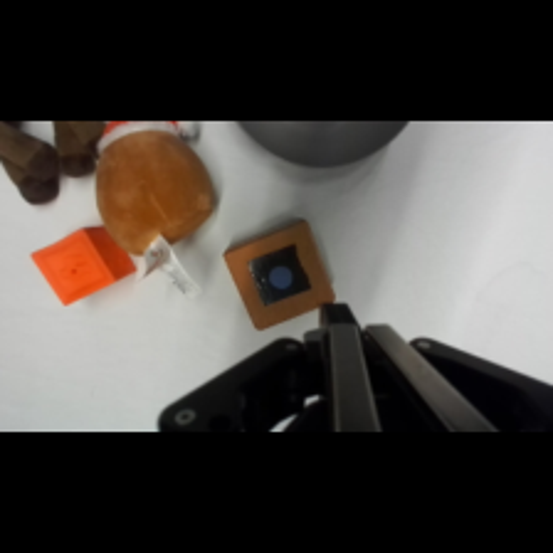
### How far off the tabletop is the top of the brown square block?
Its top is 39 mm up.

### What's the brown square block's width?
Approximately 86 mm.

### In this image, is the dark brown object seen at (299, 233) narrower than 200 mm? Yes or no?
Yes

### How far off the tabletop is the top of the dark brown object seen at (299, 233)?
Its top is 39 mm up.

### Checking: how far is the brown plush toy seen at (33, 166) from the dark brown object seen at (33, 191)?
They're about 27 mm apart.

